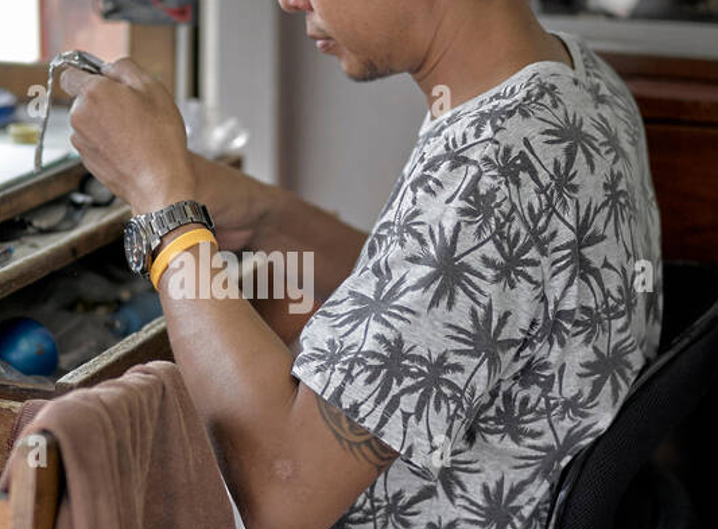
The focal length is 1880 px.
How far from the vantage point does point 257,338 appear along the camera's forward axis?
67.8 inches

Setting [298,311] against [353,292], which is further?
[298,311]

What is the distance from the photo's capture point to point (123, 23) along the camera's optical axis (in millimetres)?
2940

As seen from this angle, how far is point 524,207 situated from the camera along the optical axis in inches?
68.0

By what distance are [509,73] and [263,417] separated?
1.42 feet

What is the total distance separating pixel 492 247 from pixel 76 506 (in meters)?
0.45

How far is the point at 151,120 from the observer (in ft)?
6.29

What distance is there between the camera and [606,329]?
5.90ft

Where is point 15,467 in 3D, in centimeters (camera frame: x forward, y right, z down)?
(149, -27, 16)

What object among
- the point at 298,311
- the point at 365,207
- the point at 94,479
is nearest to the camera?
the point at 94,479

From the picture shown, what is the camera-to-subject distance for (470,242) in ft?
5.55

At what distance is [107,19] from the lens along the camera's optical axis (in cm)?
287

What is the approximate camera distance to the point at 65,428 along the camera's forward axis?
150 cm

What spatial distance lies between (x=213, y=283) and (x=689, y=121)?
102 cm

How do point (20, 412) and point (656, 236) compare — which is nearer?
point (20, 412)

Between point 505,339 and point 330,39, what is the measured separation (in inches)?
14.8

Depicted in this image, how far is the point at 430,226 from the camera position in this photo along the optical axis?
1693mm

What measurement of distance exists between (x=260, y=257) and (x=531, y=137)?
2.00 feet

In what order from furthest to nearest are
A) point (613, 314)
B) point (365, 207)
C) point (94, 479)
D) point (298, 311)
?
point (365, 207) > point (298, 311) > point (613, 314) > point (94, 479)

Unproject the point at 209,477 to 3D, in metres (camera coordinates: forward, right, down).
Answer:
(1.67, -0.13, 0.19)

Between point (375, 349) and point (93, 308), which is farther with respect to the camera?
point (93, 308)

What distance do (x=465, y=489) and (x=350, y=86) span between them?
135cm

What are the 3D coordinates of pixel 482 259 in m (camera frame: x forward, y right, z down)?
(1.69, 0.11, 0.00)
